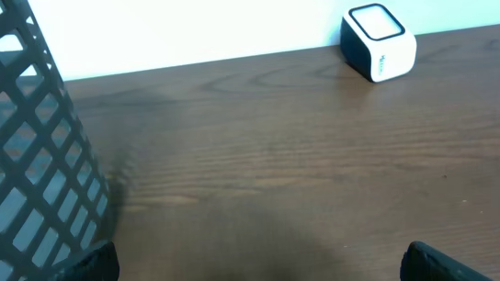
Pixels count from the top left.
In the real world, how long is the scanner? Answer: about 0.14 m
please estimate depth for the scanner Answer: about 0.45 m
